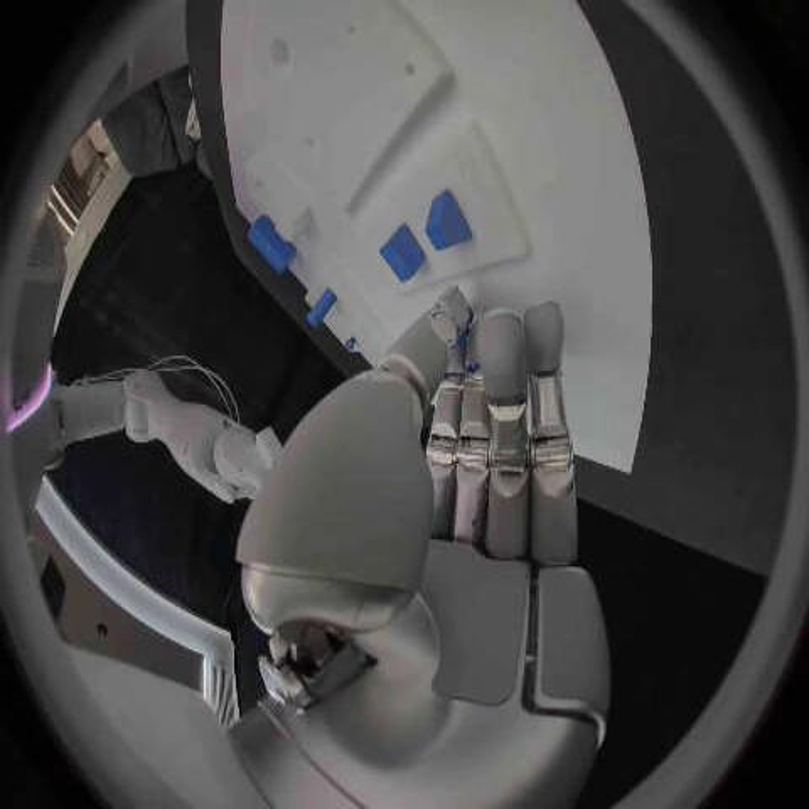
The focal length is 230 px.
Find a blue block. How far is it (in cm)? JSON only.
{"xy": [447, 226], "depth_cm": 8.2}
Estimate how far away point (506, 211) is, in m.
0.074
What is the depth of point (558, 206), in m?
0.064
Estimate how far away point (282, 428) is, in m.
1.079
